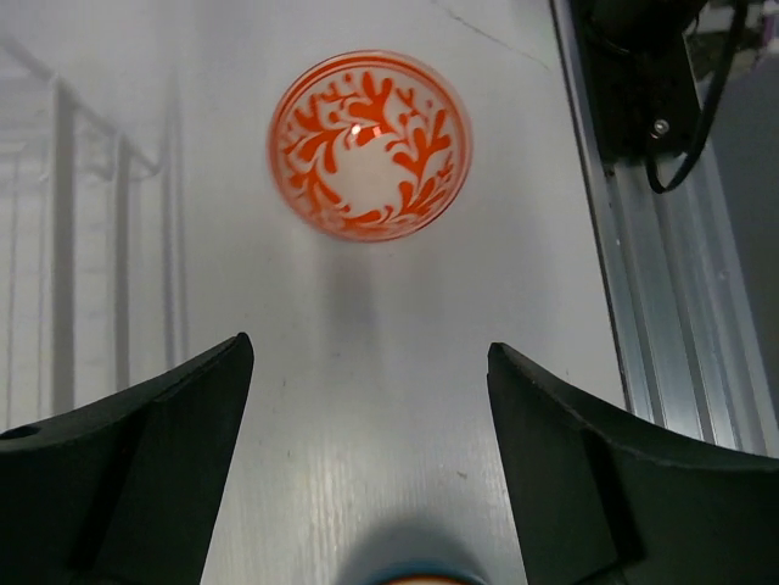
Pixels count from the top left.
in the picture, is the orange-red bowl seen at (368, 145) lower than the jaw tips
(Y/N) N.
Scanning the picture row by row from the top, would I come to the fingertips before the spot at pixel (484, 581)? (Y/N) Y.
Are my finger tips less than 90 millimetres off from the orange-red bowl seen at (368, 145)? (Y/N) N.
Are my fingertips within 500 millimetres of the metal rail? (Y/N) Y.
